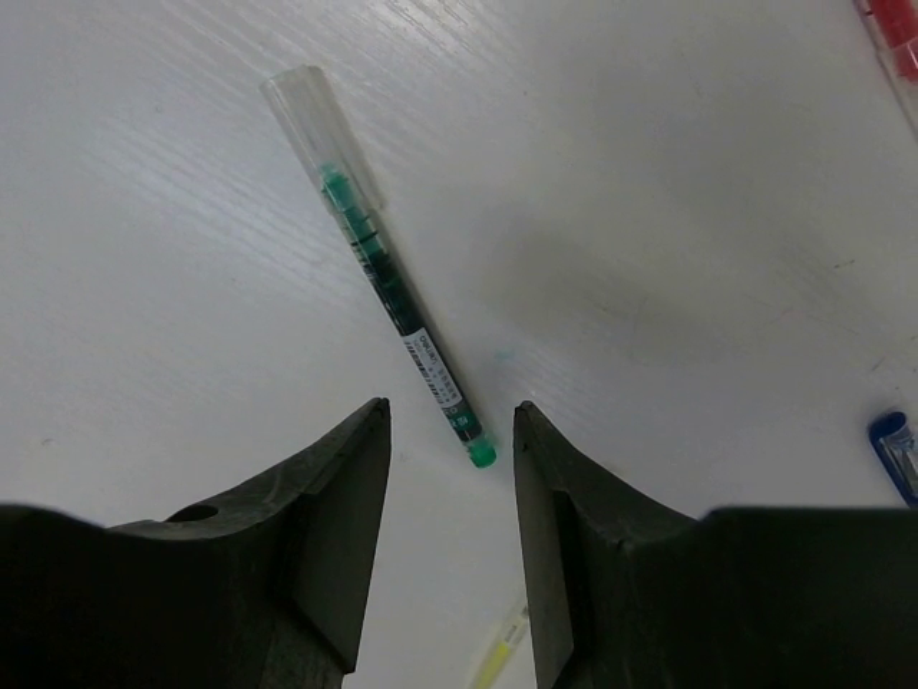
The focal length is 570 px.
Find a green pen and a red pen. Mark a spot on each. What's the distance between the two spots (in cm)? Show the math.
Green pen: at (387, 273), depth ≈ 17.5 cm
Red pen: at (892, 38), depth ≈ 13.7 cm
Gap across the image ≈ 14.0 cm
Depth gap = 17.5 - 13.7 = 3.8 cm
Distance = √(gap across the image² + depth gap²) = √(14.0² + 3.8²) = 14.5 cm
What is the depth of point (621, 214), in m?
0.165
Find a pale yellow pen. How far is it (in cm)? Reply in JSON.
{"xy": [497, 663], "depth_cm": 26.5}
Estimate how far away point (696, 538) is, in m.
0.037
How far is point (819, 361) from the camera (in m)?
0.180
